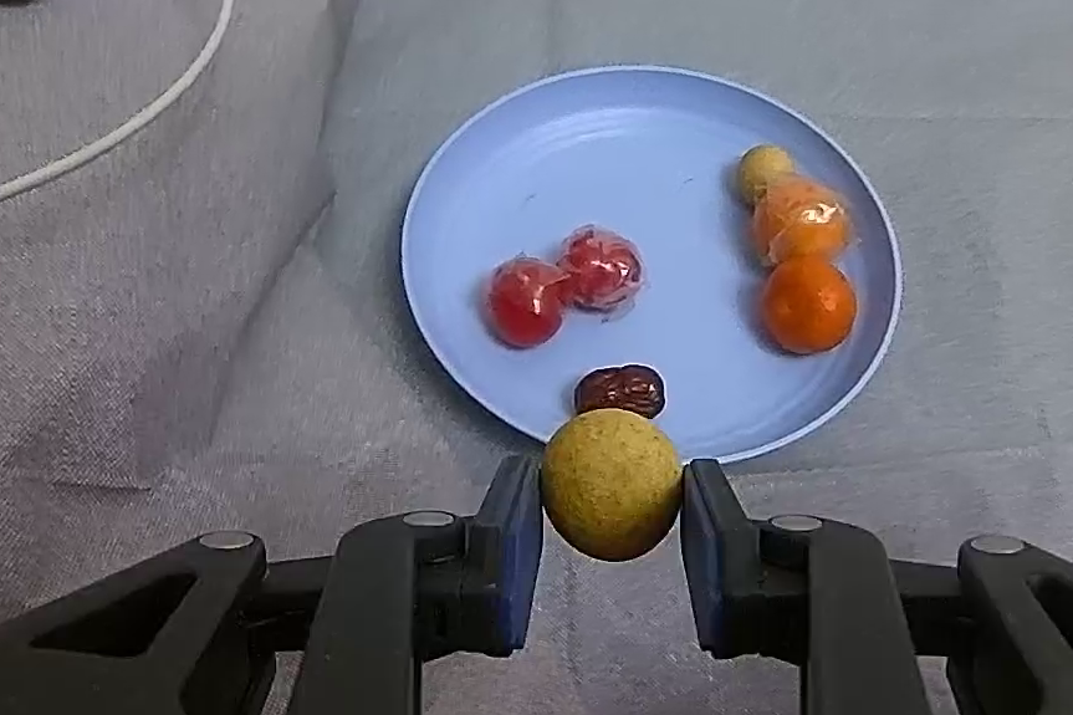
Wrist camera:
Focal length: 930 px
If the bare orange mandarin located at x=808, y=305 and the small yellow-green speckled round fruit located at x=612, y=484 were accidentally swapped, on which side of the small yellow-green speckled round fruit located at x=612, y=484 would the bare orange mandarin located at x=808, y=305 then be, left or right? Left
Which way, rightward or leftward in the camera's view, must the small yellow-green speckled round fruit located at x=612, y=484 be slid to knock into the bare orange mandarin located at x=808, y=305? Rightward
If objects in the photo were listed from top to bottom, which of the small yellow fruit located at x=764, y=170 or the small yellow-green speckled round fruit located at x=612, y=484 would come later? The small yellow-green speckled round fruit
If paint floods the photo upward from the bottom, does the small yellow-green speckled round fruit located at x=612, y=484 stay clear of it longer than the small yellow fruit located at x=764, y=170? No
